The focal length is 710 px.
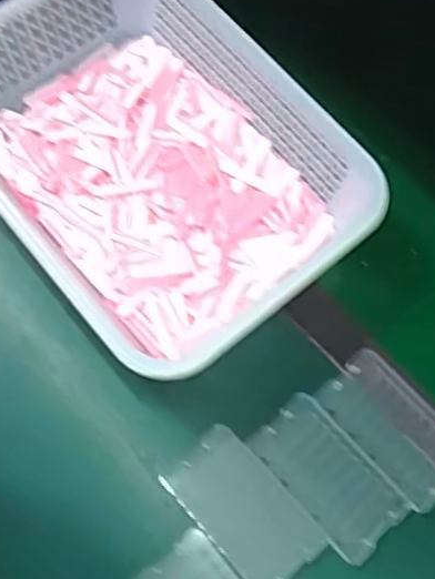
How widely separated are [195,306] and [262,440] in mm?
121

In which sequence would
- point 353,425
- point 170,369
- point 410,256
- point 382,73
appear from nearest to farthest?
point 170,369
point 353,425
point 410,256
point 382,73

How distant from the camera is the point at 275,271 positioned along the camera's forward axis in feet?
1.943

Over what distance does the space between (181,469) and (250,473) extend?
53 mm

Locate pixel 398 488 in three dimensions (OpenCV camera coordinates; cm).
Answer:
(13.9, 15.2, 54.2)

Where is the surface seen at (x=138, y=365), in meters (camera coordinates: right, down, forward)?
(-0.056, 0.054, 0.506)

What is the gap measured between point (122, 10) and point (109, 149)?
5.32 inches

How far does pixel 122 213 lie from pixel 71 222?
1.71 inches

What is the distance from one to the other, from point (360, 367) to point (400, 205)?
151mm

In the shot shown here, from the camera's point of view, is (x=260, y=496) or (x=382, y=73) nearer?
(x=260, y=496)

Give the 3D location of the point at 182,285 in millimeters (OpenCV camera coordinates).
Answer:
(-29, -3, 585)

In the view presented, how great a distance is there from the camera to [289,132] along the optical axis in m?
0.599

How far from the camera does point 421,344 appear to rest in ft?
2.050

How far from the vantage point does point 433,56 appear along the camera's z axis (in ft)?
2.270

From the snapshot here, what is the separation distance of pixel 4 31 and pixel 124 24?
4.44 inches

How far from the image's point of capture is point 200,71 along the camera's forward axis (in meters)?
0.639

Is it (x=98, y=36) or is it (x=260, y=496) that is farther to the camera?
(x=98, y=36)

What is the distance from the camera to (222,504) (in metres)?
0.536

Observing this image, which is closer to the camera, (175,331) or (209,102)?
(175,331)

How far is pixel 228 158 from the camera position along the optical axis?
0.626m

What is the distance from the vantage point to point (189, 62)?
2.118 ft

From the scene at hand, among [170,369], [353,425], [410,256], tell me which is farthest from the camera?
[410,256]

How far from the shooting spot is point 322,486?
21.24 inches
